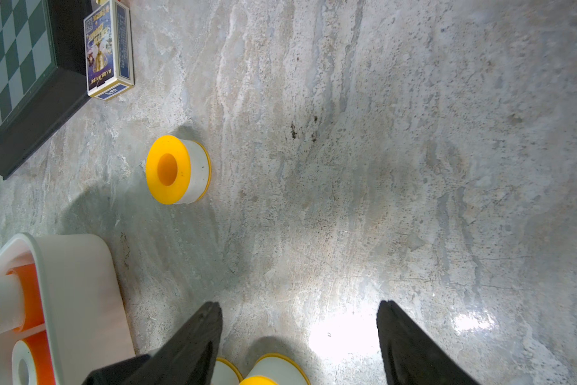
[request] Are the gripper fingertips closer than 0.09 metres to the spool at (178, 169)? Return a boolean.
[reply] false
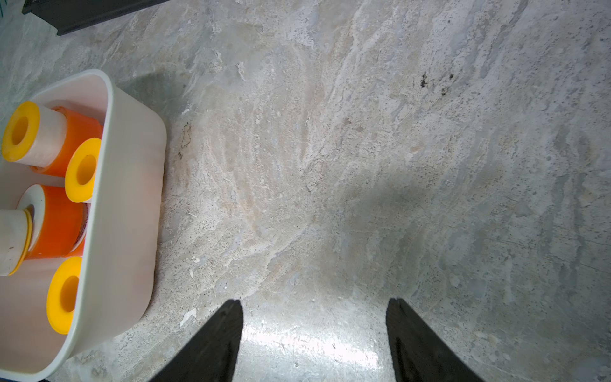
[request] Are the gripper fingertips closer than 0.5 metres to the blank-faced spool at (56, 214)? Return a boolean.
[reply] true
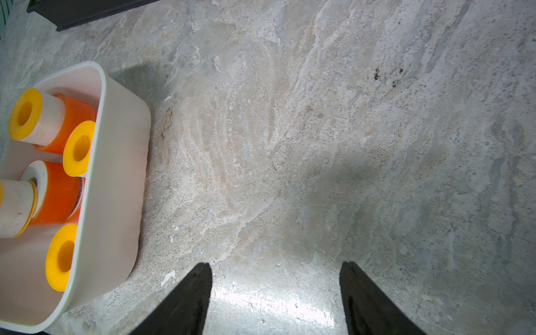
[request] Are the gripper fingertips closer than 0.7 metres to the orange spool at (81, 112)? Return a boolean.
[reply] true
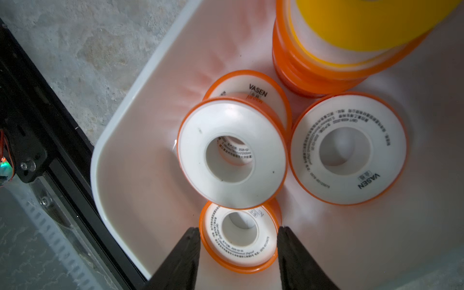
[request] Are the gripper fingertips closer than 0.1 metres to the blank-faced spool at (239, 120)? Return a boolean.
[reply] true
